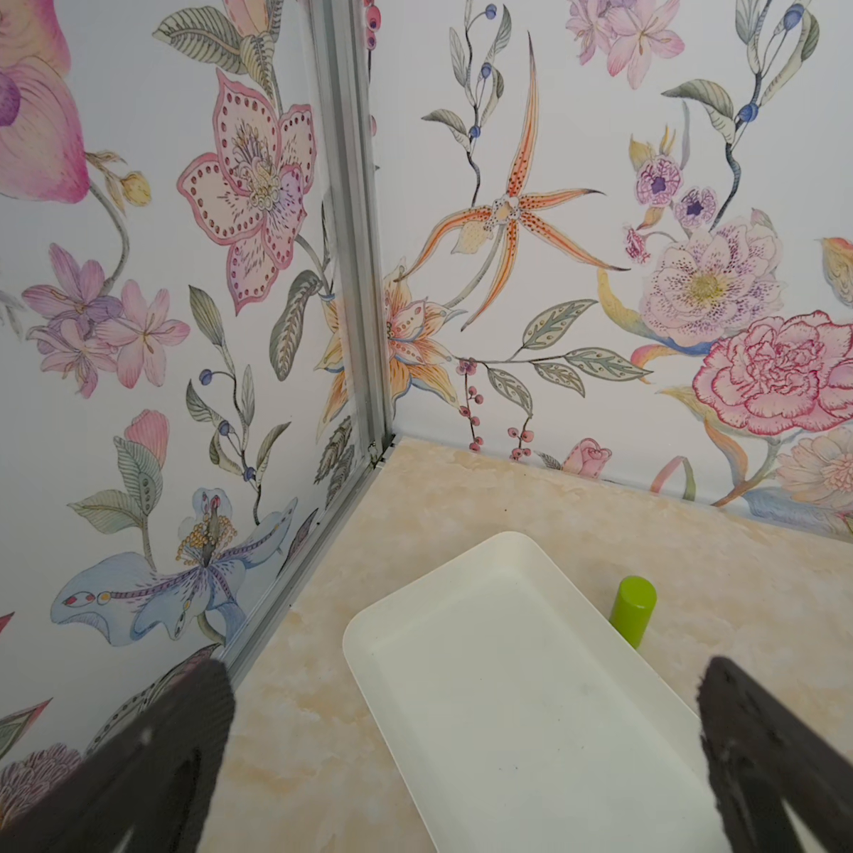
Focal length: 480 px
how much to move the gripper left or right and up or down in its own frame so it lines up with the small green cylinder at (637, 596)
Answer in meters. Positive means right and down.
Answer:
+0.137, +0.207
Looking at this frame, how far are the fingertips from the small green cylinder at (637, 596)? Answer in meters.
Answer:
0.331
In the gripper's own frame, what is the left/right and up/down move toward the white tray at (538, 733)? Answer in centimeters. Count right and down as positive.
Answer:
+5.3, +27.0
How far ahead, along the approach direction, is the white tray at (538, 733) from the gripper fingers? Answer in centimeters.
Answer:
15.5
